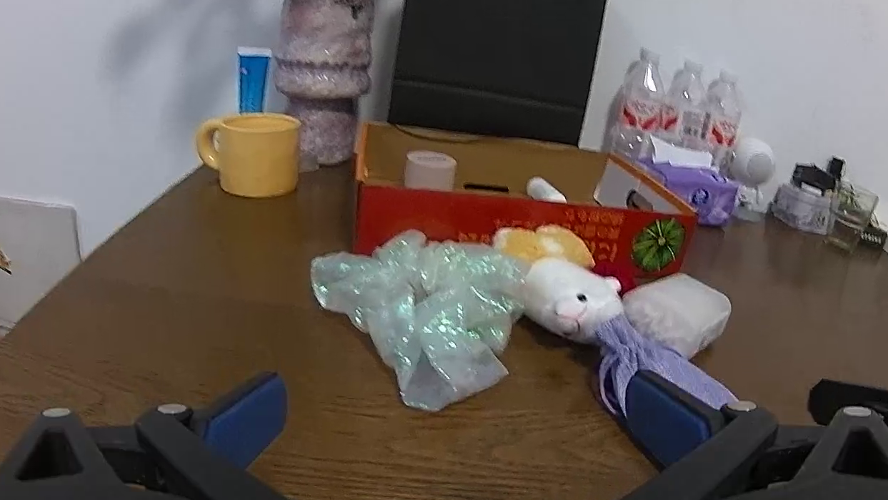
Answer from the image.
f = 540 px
With the camera turning rightward, would whatever is at the centre of the current view leave the shot later or earlier than the red cardboard box at (x=642, y=239)? -> Earlier
Swinging the camera to the left, is the yellow mug lost from view earlier or later than the middle of the current shot? -> Later
Does moving the yellow mug to the image centre require increasing its x-coordinate? -> Yes
